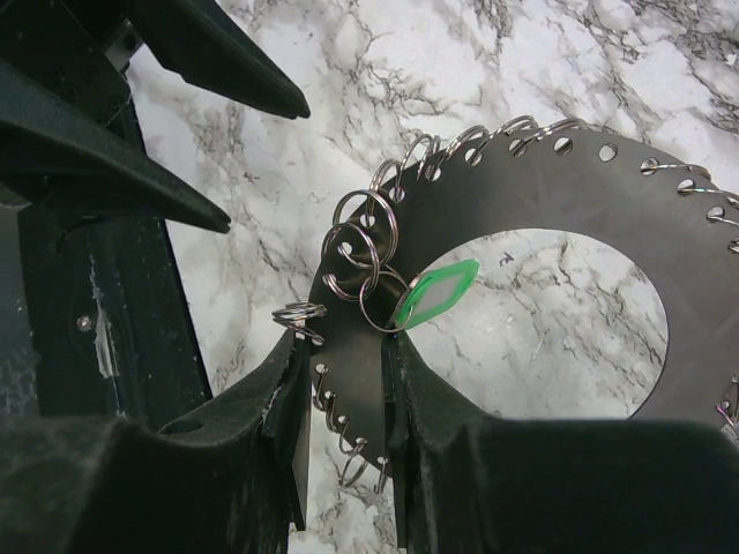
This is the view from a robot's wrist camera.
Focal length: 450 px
Give me the range from the camera to the spot at pixel (x=471, y=374). Give it in cm. Return JSON. -> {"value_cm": 26.4}
Let me check the distance from the spot at pixel (x=356, y=307) to the spot at pixel (x=516, y=87). Give it in cm. Return JSON. -> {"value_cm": 25.3}
I'm checking: the spot at pixel (x=30, y=291) further than 20 centimetres from the camera? Return JSON. -> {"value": true}
Estimate the distance from the camera to the spot at pixel (x=577, y=44). Give it in cm. Return JSON. -> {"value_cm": 31.7}
What is the depth separation between the spot at pixel (x=356, y=307) and the spot at pixel (x=616, y=301), the farther of the two in cm? Return JSON. -> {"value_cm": 11.9}
